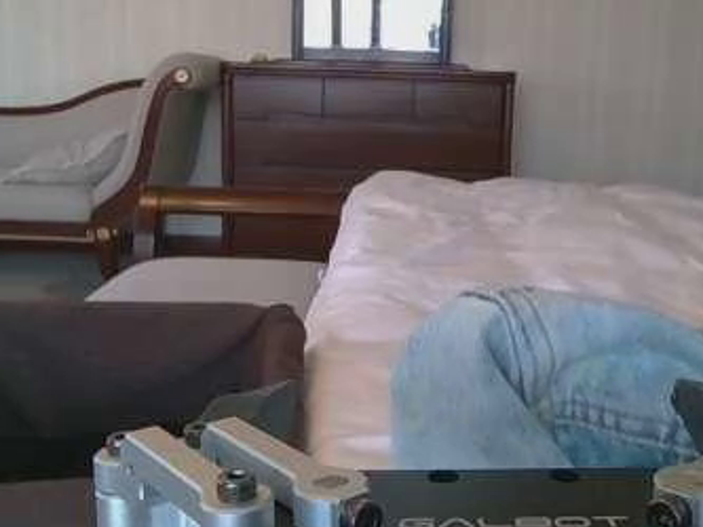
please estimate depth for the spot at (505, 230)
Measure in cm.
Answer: ~127 centimetres.
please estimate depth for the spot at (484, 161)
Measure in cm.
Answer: ~329 centimetres.
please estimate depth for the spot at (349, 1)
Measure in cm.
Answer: ~361 centimetres.
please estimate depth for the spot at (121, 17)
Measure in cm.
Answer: ~369 centimetres.
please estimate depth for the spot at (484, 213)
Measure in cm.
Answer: ~143 centimetres.
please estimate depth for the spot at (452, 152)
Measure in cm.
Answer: ~329 centimetres.
